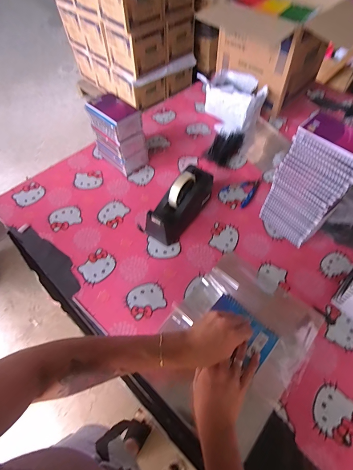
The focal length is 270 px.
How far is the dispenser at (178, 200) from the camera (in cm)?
68.2
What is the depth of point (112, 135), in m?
0.732
